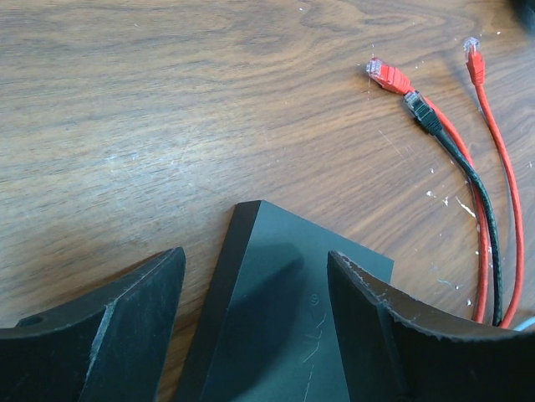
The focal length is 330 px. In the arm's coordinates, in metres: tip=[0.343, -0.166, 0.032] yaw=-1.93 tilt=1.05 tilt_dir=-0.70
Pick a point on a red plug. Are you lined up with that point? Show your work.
Red plug: pixel (387, 75)
Where the gripper would land, going straight down: (254, 257)
Offset right in the image ≈ 0.113 m
Offset up in the image ≈ 0.125 m
Image right, in the arm's axes = (cos(yaw), sin(yaw)) = (cos(-1.93), sin(-1.93)) = (-0.352, -0.936)
Image up, in the arm's axes = (-sin(yaw), cos(yaw)) = (0.936, -0.352)
Move = offset right · image right + offset up · image up = 0.113 · (-0.352, -0.936) + 0.125 · (0.936, -0.352) = (0.077, -0.150) m
New position = tip + move = (0.343, -0.166) + (0.077, -0.150) = (0.420, -0.316) m
Distance to move = √(0.077² + (-0.150)²) = 0.169 m
Lined up (within 0.02 m)? 0.169 ≥ 0.02, so no
